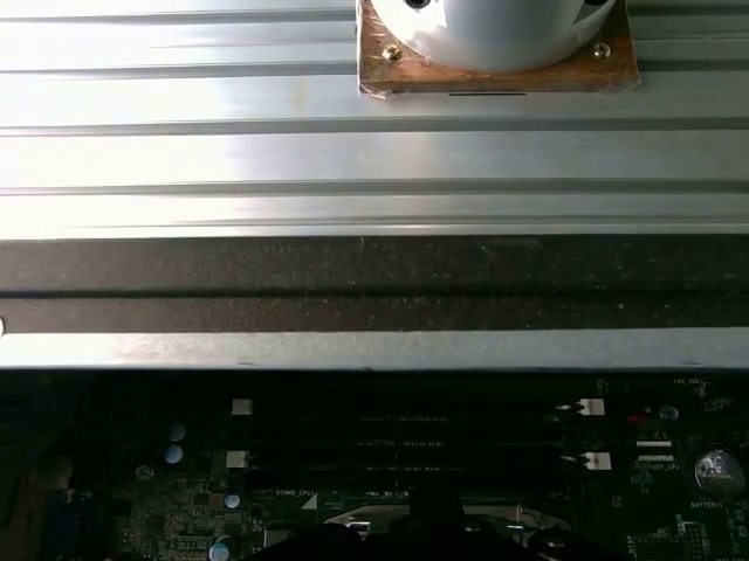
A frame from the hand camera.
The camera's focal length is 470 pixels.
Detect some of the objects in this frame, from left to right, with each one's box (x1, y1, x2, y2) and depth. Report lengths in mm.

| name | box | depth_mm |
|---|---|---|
| brown wooden board | [358, 0, 640, 97] | 262 |
| white robot base | [358, 0, 640, 97] | 268 |

